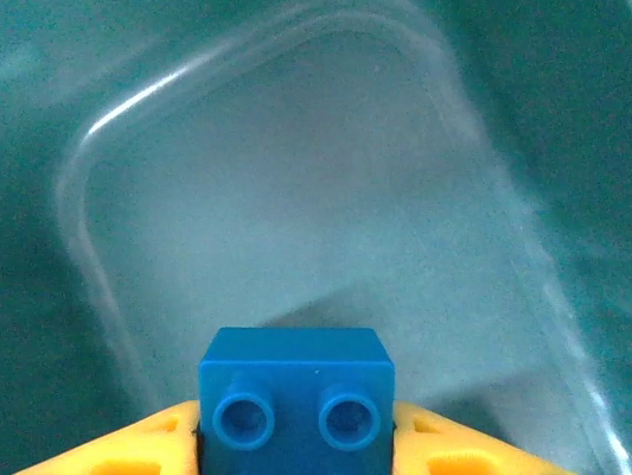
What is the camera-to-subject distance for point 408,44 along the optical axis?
13.9 cm

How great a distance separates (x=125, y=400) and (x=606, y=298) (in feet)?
0.476

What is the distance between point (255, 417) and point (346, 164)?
88 millimetres

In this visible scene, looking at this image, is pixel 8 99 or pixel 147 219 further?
pixel 147 219

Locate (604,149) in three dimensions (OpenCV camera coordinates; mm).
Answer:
(58, -18, 97)

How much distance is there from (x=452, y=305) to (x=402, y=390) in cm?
3.0

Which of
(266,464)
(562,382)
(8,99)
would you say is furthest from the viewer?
(562,382)

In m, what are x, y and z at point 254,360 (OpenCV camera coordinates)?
(-0.010, 0.020, 0.074)

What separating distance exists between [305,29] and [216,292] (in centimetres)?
8.6

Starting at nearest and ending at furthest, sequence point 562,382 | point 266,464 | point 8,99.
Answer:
point 266,464
point 8,99
point 562,382

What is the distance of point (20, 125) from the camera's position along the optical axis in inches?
4.98

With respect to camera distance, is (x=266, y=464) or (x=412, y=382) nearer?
(x=266, y=464)

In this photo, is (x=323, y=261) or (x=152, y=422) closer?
(x=152, y=422)

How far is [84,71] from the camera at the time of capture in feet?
0.422

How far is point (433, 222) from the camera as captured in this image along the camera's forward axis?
14.1cm

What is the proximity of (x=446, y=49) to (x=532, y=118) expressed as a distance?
3.5 centimetres

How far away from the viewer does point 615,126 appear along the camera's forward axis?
0.297 ft

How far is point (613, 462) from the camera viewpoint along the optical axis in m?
0.137

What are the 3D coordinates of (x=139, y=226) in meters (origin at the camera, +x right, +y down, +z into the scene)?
(-0.059, -0.004, 0.153)

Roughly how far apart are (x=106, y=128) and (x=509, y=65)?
4.68 inches

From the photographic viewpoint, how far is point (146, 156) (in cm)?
15.1

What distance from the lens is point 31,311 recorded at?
133 millimetres

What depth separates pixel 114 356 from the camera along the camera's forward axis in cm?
15.2
